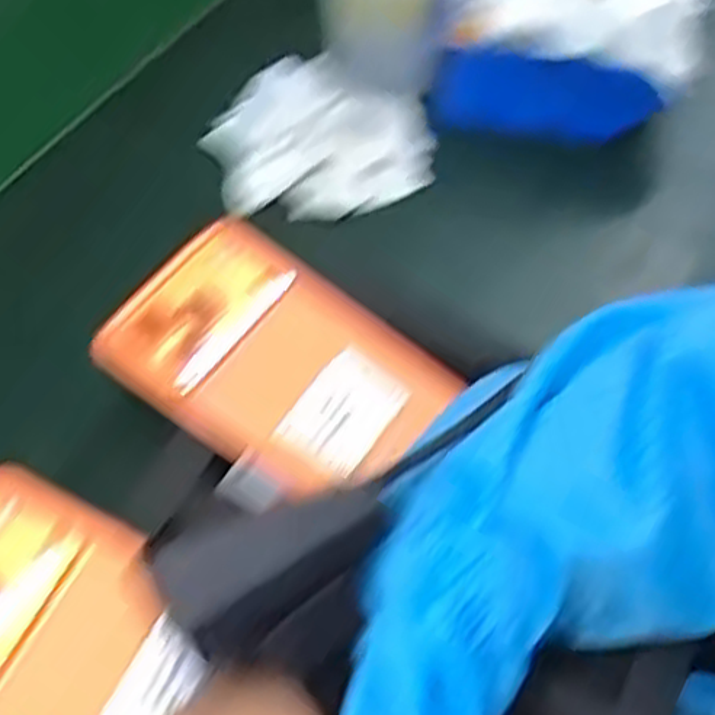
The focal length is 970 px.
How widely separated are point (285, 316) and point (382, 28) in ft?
0.587

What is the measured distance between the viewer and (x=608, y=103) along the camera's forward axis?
0.493 m

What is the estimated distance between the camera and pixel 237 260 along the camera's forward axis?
1.417 feet

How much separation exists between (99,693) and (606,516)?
19.2 centimetres

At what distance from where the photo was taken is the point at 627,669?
14.01 inches

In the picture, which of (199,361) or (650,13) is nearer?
(199,361)

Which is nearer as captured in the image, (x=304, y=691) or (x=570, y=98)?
(x=304, y=691)

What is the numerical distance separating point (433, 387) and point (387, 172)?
13.7cm

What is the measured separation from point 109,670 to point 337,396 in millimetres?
130

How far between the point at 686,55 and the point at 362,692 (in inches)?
14.38

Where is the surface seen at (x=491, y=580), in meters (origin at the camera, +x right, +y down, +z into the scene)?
(0.042, 0.069, 0.306)

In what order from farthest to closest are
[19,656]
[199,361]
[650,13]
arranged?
[650,13] > [199,361] > [19,656]

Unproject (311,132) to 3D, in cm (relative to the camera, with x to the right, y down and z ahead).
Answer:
(-2.4, -12.1, 51.8)

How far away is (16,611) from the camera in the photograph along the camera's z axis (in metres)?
0.369

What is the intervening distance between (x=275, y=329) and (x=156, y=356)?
5.0 cm

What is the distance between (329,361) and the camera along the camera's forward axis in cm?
41.9

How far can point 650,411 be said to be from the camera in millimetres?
309

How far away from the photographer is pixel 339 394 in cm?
40.8

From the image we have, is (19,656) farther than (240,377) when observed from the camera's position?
No

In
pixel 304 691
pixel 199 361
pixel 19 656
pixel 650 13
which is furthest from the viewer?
pixel 650 13

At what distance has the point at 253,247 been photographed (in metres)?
0.438

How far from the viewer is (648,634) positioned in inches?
13.41

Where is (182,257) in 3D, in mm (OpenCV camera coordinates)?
(-74, -43, 425)
